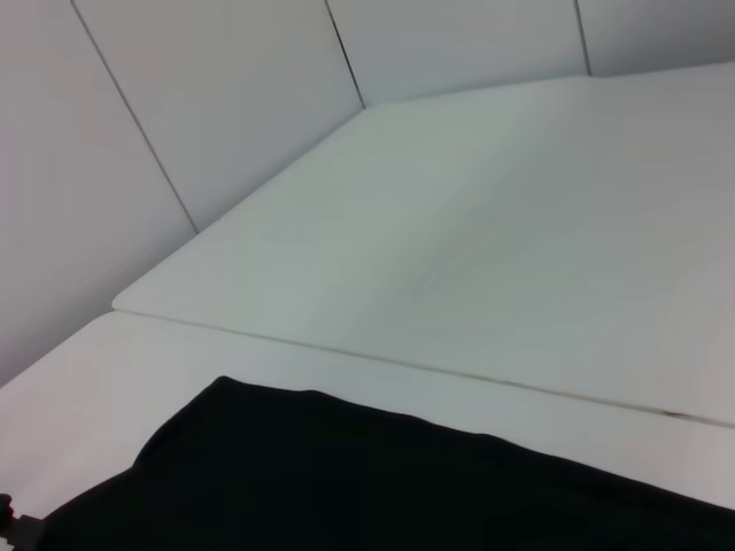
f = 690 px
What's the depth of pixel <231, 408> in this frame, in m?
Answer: Pixel <231, 408> sits about 0.580m away.
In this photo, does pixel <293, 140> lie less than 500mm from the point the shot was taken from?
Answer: no
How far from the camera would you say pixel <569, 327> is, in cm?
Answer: Around 52.3cm.
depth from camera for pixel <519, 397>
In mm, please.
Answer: I'd say 477mm.
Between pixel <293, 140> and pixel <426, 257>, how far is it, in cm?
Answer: My estimate is 49.5cm.
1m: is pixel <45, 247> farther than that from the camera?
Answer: no
